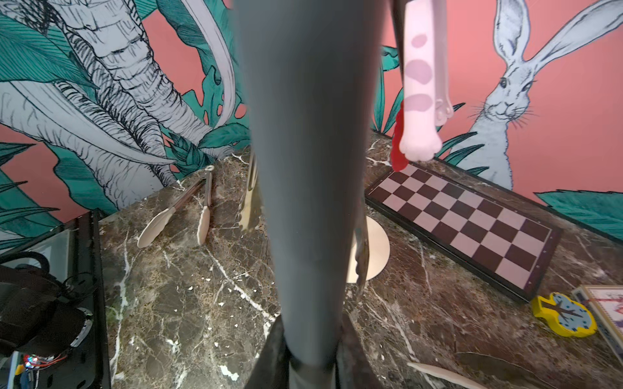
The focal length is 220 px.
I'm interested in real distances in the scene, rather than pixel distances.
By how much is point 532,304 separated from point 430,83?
35.4 centimetres

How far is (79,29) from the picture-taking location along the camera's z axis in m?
0.398

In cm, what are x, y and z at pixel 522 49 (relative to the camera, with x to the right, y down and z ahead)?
(35.7, -23.5, 36.3)

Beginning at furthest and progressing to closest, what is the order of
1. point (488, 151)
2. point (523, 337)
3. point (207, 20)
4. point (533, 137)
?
point (207, 20) → point (488, 151) → point (533, 137) → point (523, 337)

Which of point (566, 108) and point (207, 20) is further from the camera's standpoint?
point (207, 20)

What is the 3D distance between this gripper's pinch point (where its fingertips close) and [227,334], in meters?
0.297

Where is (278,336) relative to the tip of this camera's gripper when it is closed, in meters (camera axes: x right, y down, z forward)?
(-0.011, -0.005, -0.018)

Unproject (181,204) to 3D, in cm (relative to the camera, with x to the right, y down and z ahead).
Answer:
(-30.3, 0.9, 51.8)

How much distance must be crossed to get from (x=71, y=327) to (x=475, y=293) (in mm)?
616

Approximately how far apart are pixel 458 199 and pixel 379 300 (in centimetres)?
23.5

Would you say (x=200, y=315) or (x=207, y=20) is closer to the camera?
(x=200, y=315)

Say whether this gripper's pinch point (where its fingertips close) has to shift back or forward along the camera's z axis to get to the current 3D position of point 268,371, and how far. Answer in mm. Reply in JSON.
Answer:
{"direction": "back", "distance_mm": 32}

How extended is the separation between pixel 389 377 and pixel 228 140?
0.659 m

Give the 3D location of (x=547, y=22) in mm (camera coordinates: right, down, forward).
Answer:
(362, -252, 331)

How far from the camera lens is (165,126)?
0.558m

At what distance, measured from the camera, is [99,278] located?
41.8cm

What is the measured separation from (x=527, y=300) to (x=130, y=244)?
0.700 m

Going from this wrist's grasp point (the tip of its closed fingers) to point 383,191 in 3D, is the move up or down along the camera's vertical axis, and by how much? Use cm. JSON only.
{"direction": "up", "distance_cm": 6.7}

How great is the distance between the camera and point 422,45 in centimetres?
13.6

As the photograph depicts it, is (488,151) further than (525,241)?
Yes

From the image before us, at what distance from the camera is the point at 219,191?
0.543m

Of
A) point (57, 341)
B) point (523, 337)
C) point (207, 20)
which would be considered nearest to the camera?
point (523, 337)

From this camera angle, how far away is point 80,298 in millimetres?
382

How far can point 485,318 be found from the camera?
0.998 ft

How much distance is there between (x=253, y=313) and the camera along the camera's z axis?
0.343 metres

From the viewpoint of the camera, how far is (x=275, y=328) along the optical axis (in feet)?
0.268

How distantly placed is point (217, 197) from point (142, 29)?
13.86 inches
